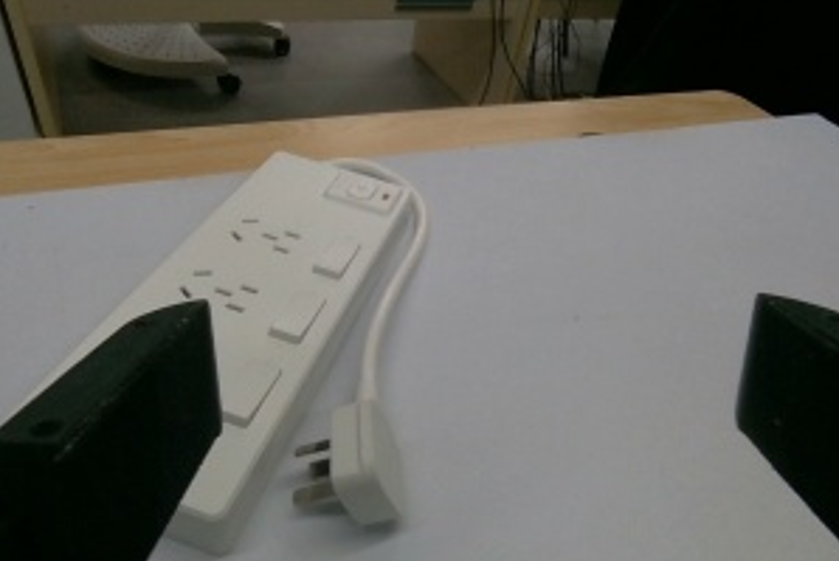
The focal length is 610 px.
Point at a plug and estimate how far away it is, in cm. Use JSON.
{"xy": [358, 475], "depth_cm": 20.4}
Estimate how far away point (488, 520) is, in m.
0.236
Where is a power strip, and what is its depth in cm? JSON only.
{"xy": [280, 260], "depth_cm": 28.9}
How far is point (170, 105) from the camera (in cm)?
165.9
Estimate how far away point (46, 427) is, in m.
0.064
